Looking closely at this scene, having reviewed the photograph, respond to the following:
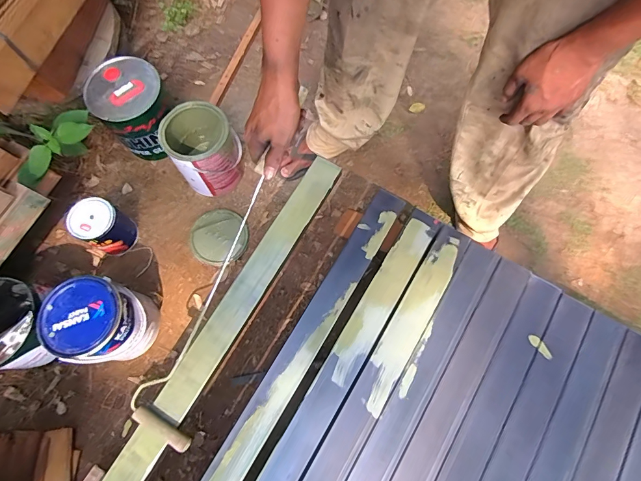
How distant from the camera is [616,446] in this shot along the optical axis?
0.588 meters

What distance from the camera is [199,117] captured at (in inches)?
37.99

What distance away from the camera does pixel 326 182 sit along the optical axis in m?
0.720

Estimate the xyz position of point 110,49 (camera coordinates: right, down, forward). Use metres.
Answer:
(-0.575, -0.524, 1.009)

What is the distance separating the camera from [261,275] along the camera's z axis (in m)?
0.676

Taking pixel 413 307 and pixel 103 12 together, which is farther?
pixel 103 12

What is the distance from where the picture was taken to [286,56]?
0.436m

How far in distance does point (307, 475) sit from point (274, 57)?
1.991 ft

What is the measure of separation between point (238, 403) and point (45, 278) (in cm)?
60.9

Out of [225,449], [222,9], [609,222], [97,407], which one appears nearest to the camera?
[225,449]

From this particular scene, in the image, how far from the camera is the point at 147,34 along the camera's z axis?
1.175 m

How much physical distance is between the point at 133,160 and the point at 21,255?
0.372 m

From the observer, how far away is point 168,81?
3.724 feet

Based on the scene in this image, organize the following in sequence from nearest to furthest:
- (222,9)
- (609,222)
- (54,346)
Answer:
(54,346), (609,222), (222,9)

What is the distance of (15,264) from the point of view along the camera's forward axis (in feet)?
2.997

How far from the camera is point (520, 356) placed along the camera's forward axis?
62.6cm

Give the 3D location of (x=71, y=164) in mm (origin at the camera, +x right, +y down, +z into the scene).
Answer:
(-700, -213, 1034)

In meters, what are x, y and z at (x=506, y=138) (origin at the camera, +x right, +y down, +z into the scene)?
(0.348, -0.192, 0.689)

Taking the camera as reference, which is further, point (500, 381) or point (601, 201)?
point (601, 201)

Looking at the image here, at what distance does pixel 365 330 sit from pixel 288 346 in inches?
5.41

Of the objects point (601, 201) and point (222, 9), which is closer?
point (601, 201)

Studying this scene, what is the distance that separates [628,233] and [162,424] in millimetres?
1166

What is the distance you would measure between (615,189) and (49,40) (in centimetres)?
145.9
